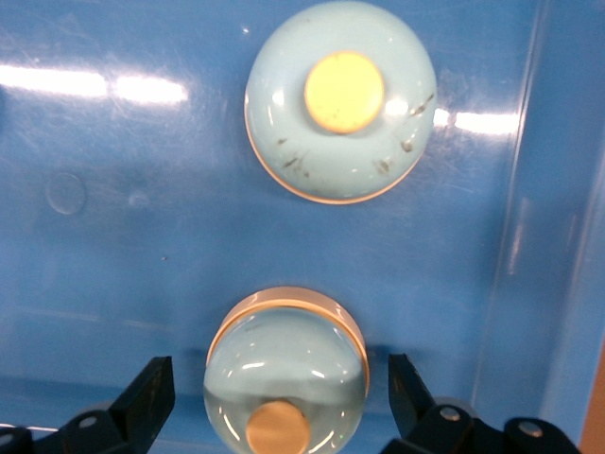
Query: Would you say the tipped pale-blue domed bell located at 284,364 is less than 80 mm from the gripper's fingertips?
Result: Yep
